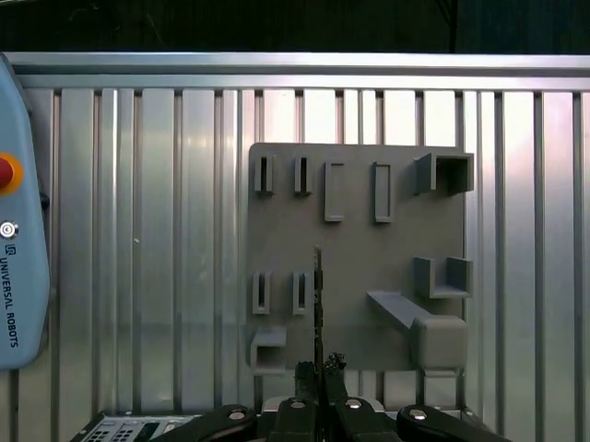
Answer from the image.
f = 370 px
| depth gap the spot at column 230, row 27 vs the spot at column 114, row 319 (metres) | 0.783 |
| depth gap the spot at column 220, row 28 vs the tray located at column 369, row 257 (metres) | 0.784 |
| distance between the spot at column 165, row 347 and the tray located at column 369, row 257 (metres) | 0.215 |
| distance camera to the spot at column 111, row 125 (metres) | 0.352 |
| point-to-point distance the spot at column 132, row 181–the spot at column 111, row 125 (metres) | 0.059 |
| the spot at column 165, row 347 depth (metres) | 0.351 |
